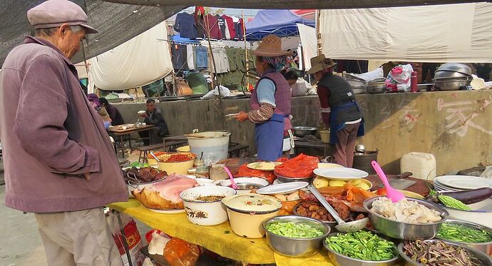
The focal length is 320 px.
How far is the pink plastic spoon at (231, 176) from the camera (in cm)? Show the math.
Opposite edges: (225, 166), (236, 189)
Actual span parallel to the image plane ≈ 18.1 cm
Span in pixels = √((236 - 225)² + (189 - 166)²) = 25 px
Distance from the camera = focal length · actual span / span in pixels = 320 · 18.1 / 25 = 231.7 cm
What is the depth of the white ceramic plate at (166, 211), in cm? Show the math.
Opposite edges: (149, 210), (185, 210)
Actual span parallel to the image plane ≈ 23.2 cm
Span in pixels = 185 - 149 = 36 px
Distance from the camera = focal length · actual span / span in pixels = 320 · 23.2 / 36 = 206.2 cm
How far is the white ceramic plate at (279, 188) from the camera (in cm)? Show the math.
Opposite edges: (255, 192), (309, 184)
Actual span parallel to the image plane ≈ 34.8 cm
Span in pixels = √((309 - 255)² + (192 - 184)²) = 55 px
Distance from the camera = focal length · actual span / span in pixels = 320 · 34.8 / 55 = 202.5 cm
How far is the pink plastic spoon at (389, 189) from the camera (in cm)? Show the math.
Opposite edges: (371, 162), (402, 199)
Actual span parallel to the image plane ≈ 25.2 cm
Span in pixels = √((402 - 371)² + (199 - 162)²) = 48 px
Distance from the camera = focal length · actual span / span in pixels = 320 · 25.2 / 48 = 168.0 cm
